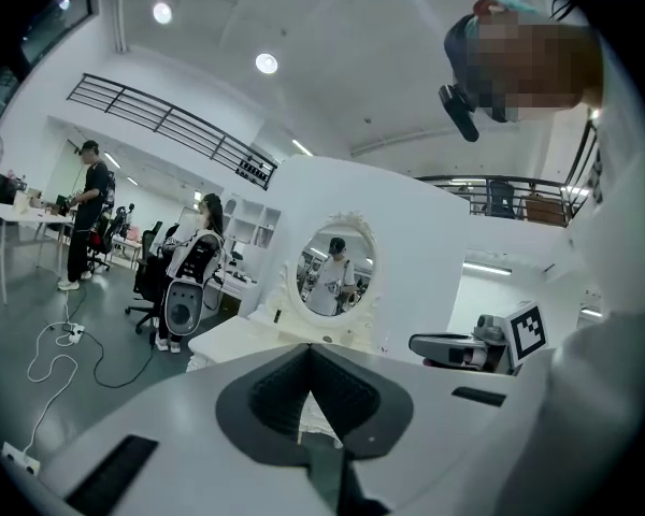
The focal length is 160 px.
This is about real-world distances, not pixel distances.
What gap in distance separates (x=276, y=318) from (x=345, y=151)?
5.907 m

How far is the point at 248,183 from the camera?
11.371ft

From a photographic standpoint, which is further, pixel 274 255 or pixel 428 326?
pixel 274 255

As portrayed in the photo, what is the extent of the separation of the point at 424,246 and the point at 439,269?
0.642 ft

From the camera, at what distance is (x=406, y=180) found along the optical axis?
136.6 cm

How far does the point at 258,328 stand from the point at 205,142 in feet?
13.794

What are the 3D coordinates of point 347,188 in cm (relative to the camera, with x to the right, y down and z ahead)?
(29.4, -79.8, 178.9)

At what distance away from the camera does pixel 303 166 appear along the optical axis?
2.713m

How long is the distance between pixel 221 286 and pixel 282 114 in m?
4.604

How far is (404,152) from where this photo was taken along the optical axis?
4.254 m

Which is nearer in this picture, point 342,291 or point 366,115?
point 342,291

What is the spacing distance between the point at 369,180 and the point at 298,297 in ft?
4.778

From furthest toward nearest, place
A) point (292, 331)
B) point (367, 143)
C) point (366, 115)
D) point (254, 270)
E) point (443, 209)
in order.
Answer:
point (367, 143)
point (366, 115)
point (254, 270)
point (443, 209)
point (292, 331)

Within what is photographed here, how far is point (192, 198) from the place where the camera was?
3.777m

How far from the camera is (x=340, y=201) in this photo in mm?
1767

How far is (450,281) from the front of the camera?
3.111ft

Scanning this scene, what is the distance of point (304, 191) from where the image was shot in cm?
230.1

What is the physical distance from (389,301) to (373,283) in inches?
8.77

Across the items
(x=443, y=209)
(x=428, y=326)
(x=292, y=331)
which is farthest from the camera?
(x=443, y=209)

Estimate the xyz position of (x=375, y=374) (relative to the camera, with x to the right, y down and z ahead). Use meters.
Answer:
(0.026, 0.056, 0.066)

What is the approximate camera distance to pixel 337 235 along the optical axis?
100.9 centimetres

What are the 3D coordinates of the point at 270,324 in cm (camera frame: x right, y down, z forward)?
(-26.8, 34.3, 77.8)

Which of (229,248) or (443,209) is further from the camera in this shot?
(229,248)
